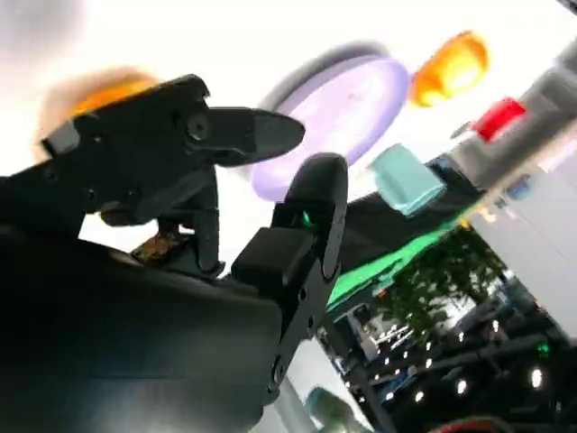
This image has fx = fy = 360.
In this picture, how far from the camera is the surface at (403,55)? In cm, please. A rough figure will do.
Approximately 35 cm.
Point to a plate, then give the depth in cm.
(347,103), 36 cm
